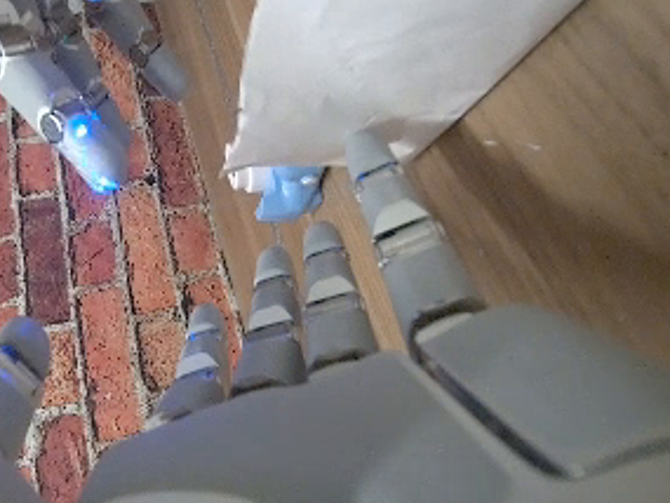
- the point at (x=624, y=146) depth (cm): 15.1
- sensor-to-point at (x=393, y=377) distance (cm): 7.8
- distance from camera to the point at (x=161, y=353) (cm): 63.0
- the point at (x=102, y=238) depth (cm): 67.8
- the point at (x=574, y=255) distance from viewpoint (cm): 17.1
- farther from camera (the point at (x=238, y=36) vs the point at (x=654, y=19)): point at (x=238, y=36)
